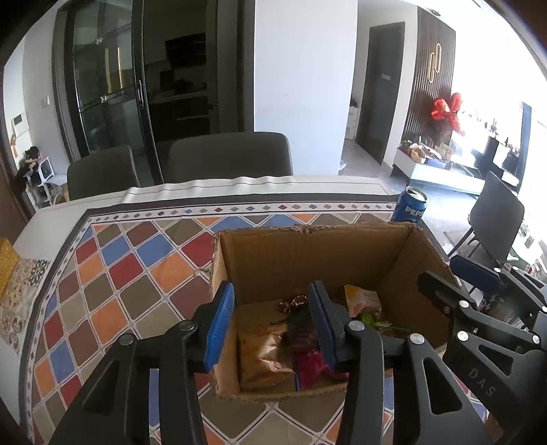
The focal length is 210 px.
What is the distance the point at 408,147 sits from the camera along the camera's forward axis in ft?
5.879

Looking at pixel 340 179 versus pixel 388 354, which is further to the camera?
pixel 340 179

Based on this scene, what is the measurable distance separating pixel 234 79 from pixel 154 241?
1.183 m

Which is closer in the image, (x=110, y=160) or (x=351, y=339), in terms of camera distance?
(x=351, y=339)

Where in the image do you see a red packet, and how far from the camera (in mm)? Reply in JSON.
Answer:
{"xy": [309, 369], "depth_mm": 214}

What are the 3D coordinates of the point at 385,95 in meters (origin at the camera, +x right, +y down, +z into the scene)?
(1.626, -1.942, 2.178)

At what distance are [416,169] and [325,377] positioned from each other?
2.300 metres

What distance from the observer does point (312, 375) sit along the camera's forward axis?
208 mm

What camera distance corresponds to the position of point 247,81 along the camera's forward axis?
3.113 ft

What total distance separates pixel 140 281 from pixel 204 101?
3.045 m

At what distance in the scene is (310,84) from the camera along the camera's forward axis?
988 mm

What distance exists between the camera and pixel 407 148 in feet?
6.002

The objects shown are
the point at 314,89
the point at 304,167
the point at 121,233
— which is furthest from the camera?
the point at 304,167

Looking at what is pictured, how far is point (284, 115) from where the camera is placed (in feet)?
3.687

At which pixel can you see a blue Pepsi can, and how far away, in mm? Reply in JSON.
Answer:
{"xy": [410, 204], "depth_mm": 344}

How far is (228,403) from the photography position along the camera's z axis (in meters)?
0.191

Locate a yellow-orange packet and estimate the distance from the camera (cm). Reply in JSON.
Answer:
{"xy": [364, 297], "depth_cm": 25.8}

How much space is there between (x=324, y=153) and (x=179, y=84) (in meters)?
2.640

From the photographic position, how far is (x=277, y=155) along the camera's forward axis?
58.5cm

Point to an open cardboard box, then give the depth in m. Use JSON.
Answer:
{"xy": [308, 261], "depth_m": 0.232}

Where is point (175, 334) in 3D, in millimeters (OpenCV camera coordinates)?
(-38, 40, 70)

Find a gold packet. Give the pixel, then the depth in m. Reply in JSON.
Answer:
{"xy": [263, 356], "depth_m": 0.195}
